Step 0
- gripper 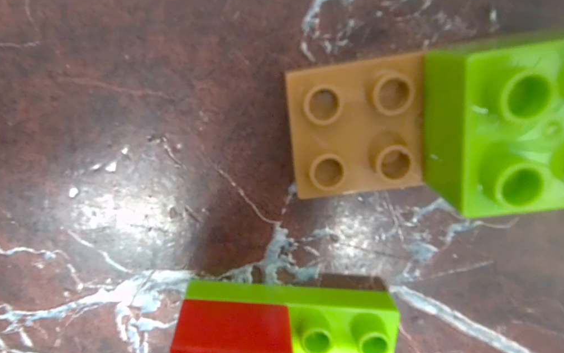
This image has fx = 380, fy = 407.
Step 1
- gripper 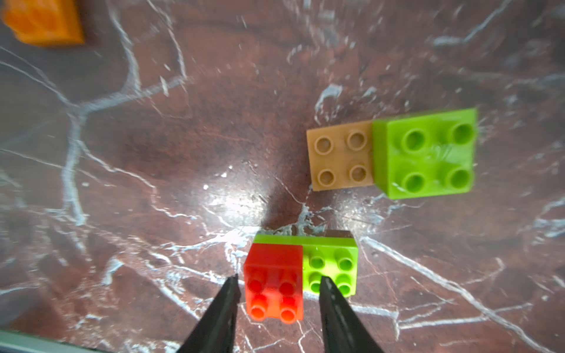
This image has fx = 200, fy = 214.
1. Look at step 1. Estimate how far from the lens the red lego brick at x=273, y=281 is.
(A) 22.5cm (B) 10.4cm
(B) 10.4cm
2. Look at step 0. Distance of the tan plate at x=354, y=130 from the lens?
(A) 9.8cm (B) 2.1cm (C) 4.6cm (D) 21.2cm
(A) 9.8cm
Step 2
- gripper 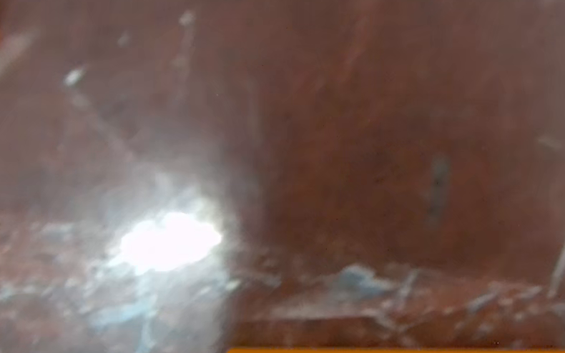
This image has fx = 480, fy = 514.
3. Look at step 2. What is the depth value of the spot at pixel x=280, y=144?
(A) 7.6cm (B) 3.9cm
(A) 7.6cm
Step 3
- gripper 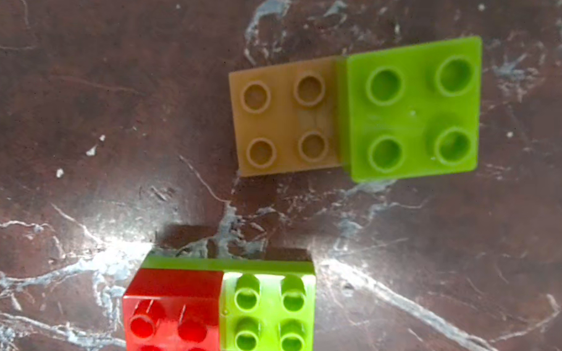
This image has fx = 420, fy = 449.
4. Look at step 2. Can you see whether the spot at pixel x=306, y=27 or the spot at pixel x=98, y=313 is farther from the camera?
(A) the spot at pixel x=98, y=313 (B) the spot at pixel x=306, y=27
(A) the spot at pixel x=98, y=313
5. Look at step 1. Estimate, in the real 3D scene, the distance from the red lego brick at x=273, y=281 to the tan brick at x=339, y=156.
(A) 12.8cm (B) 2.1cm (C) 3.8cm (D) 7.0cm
(D) 7.0cm
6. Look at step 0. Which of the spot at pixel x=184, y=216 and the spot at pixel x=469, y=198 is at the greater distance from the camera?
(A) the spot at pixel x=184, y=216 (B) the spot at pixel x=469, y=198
(A) the spot at pixel x=184, y=216
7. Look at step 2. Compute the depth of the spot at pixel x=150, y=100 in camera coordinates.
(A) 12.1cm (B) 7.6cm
(B) 7.6cm
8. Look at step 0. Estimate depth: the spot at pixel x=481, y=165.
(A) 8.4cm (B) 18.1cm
(A) 8.4cm
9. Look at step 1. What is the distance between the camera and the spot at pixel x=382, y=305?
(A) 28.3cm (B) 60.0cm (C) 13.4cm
(C) 13.4cm
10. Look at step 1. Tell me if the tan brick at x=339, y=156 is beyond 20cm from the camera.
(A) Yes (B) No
(B) No
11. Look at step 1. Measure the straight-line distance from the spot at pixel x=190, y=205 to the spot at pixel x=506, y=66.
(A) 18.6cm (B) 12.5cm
(A) 18.6cm
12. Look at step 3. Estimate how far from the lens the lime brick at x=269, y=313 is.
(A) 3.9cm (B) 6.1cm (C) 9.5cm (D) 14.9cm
(D) 14.9cm
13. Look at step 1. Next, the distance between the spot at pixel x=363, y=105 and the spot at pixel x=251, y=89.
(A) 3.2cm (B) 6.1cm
(B) 6.1cm
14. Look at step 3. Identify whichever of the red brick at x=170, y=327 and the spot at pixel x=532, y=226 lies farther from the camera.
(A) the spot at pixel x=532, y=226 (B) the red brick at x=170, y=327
(A) the spot at pixel x=532, y=226
